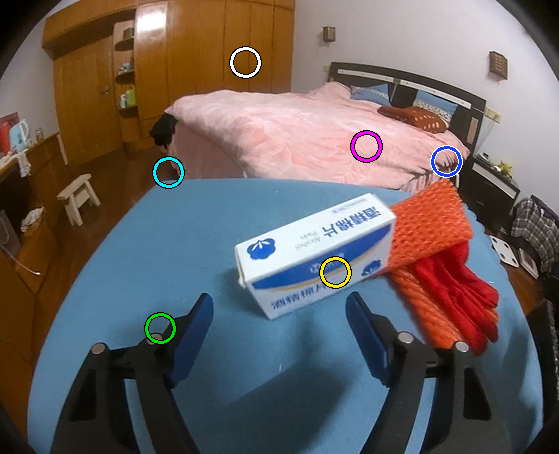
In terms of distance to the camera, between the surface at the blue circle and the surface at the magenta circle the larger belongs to the surface at the blue circle.
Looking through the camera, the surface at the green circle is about 5 inches away.
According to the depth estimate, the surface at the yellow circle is 5 inches from the camera.
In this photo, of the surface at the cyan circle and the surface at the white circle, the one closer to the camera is the surface at the cyan circle.
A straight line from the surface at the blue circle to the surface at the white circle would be 109 inches long.
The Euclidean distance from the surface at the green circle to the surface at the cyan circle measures 70 inches.
